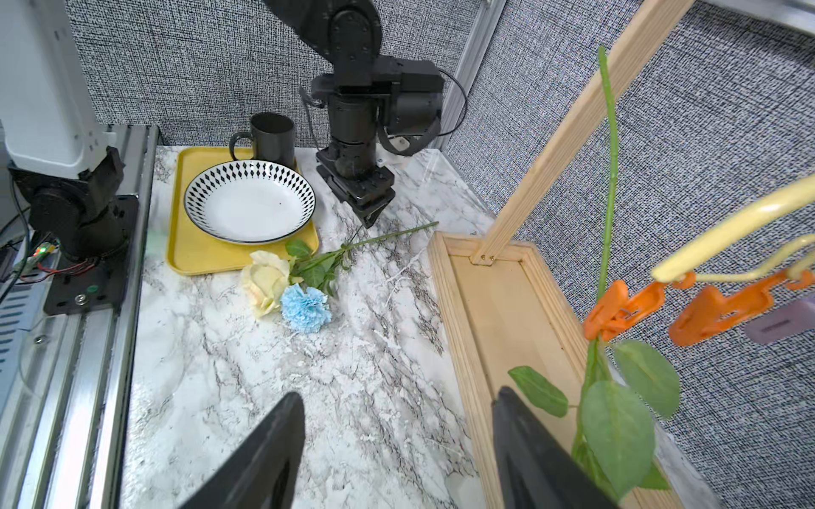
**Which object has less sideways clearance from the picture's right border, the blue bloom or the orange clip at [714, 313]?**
The orange clip.

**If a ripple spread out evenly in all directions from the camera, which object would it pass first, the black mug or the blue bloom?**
The blue bloom.

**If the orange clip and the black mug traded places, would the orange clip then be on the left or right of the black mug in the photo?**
Left.

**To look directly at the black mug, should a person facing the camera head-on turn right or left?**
Right.

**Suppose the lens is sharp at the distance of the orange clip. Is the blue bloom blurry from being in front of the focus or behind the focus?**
Behind the focus.

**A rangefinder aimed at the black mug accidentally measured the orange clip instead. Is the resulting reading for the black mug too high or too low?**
Too low.

